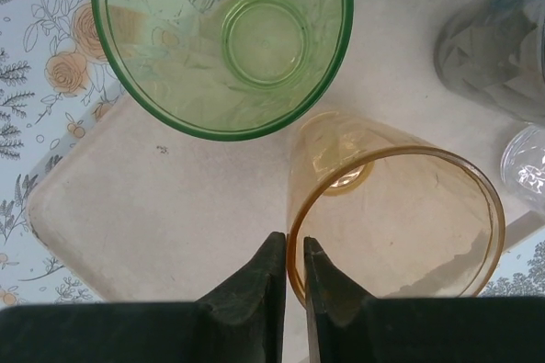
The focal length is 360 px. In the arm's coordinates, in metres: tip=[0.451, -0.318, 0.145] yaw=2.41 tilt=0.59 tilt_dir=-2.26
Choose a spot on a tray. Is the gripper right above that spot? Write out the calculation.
Tray: pixel (157, 214)
Where the gripper would land: (300, 174)
Gap right in the picture ≈ -0.114 m
Gap up in the picture ≈ -0.034 m
Picture right, in the arm's axes = (cos(yaw), sin(yaw)) = (cos(2.41), sin(2.41)) = (-0.744, 0.668)
Picture up, in the arm's axes = (-sin(yaw), cos(yaw)) = (-0.668, -0.744)
Move = gap right * picture right + gap up * picture up = -0.114 * (-0.744, 0.668) + (-0.034) * (-0.668, -0.744) = (0.108, -0.051) m
Target = tip + move = (0.451, -0.318) + (0.108, -0.051) = (0.559, -0.369) m
Distance to move = sqrt(0.108^2 + (-0.051)^2) = 0.119 m
Lined up (within 0.02 m)? 0.119 >= 0.02, so no
